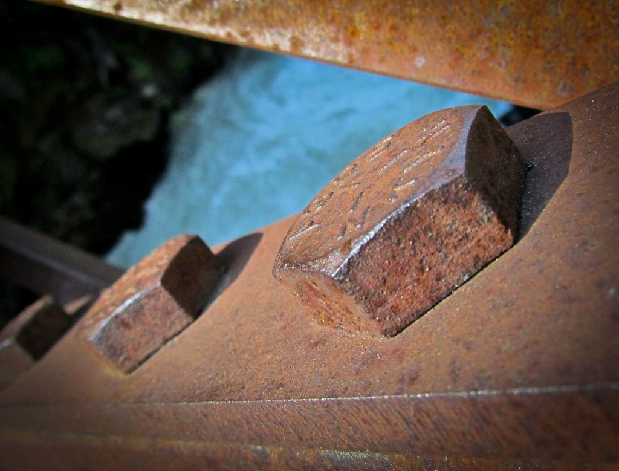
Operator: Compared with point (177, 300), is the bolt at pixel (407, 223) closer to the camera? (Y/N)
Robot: Y
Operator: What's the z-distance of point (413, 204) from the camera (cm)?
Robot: Close to 12.6 centimeters.
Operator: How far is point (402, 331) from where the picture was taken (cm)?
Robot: Estimated at 12.9 centimeters.
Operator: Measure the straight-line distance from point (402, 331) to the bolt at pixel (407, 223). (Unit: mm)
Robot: I'd say 16 millimeters.
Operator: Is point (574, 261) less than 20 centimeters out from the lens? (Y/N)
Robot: Y
